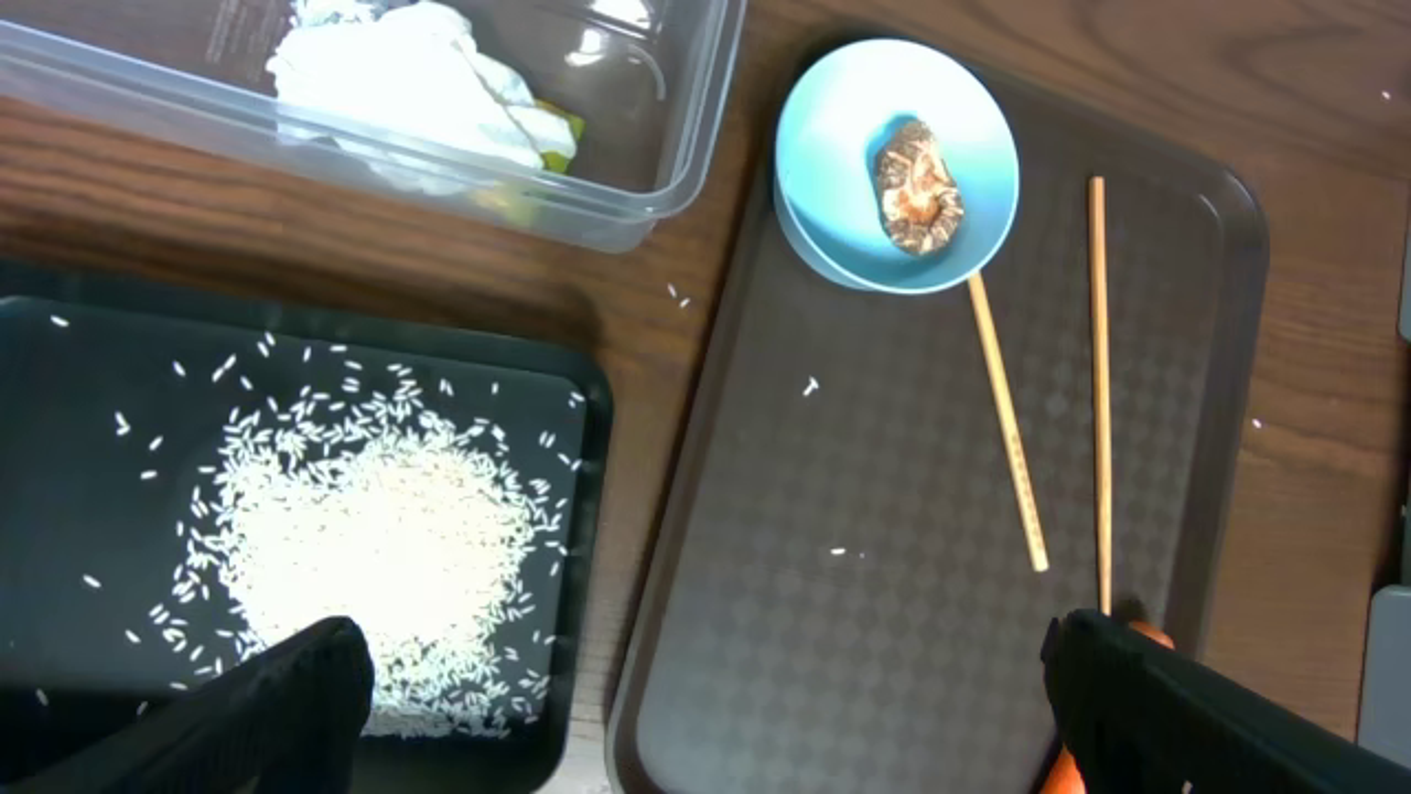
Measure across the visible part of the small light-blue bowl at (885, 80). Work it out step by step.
True span ≈ 11.7 cm
Edges: (774, 167), (1017, 167)
Apparent span = 1017 − 774 = 243 px
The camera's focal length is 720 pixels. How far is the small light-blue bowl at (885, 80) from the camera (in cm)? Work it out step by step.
Depth = focal length × true span / apparent span = 720 × 11.7 / 243 = 34.7 cm
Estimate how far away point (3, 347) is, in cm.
28.8
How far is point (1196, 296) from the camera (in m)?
0.41
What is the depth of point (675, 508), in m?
0.34
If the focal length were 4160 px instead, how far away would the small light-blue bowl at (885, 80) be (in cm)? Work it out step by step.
Depth = focal length × true span / apparent span = 4160 × 11.7 / 243 = 200.3 cm
